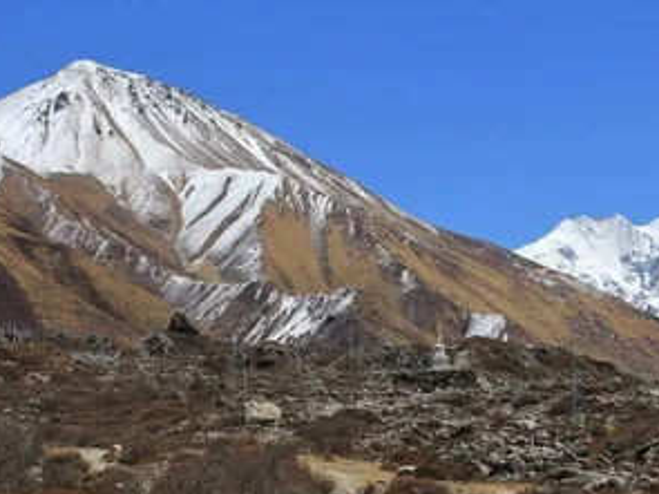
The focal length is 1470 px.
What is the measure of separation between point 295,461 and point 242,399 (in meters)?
21.5

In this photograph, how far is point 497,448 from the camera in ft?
119

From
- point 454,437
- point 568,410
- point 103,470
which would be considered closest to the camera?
point 103,470

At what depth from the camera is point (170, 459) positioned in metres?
32.6

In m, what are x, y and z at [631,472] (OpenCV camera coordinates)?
(6.65, 4.98, 32.22)

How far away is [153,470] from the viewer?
3102cm

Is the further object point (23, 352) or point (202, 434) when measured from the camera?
point (23, 352)

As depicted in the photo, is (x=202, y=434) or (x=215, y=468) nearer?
(x=215, y=468)

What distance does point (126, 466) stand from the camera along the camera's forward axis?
32.5 m

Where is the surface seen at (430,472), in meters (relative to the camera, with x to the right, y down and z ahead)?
(2.25, 5.04, 32.75)

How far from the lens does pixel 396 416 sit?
157 feet

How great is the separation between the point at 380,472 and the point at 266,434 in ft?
29.8

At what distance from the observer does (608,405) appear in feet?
172

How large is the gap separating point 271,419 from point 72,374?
22257 mm

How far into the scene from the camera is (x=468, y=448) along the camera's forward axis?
36282 millimetres

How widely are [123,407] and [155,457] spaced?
18441mm

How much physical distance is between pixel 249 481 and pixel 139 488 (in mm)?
1916

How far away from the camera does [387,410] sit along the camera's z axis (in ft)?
167

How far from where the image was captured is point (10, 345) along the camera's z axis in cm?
7576

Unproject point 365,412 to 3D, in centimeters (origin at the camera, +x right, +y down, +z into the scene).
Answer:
(117, 538, 4782)

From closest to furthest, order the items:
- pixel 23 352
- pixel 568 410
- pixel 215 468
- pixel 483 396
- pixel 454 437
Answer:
pixel 215 468
pixel 454 437
pixel 568 410
pixel 483 396
pixel 23 352

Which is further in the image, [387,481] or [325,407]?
[325,407]

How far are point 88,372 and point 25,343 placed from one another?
13.9 metres
